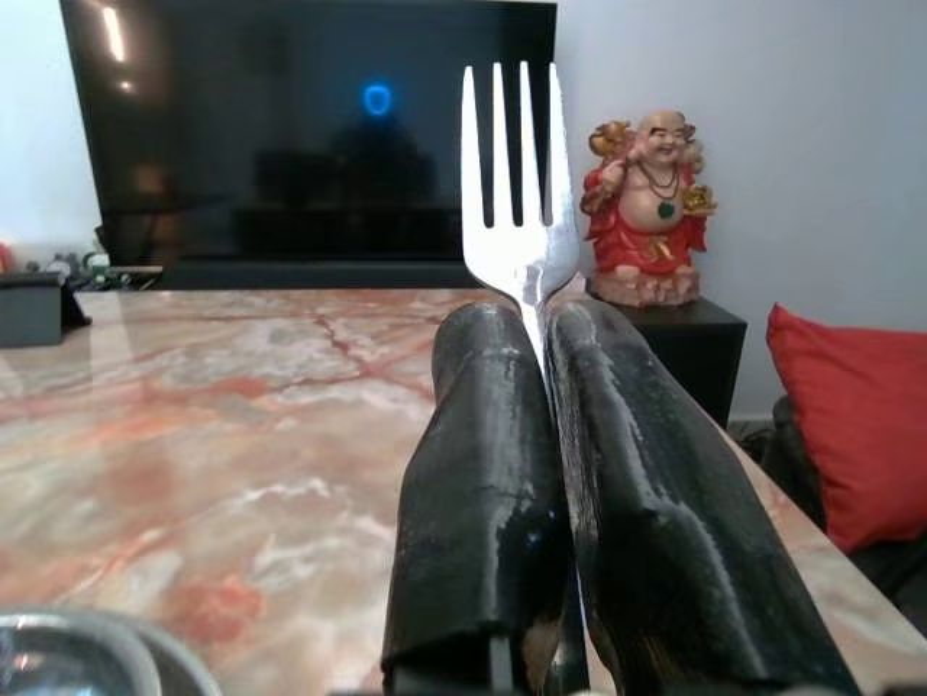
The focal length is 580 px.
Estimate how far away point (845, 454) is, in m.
0.831
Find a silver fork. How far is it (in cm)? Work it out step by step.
Pixel: (526, 260)
Edges: (464, 229), (574, 224)
Apparent size = √((574 − 464)² + (229 − 224)²) = 110 px
True size ≈ 2.3 cm
Depth = focal length × true size / apparent size = 580 × 2.3 / 110 = 12.1 cm
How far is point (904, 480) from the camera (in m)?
0.802
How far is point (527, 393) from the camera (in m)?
0.071
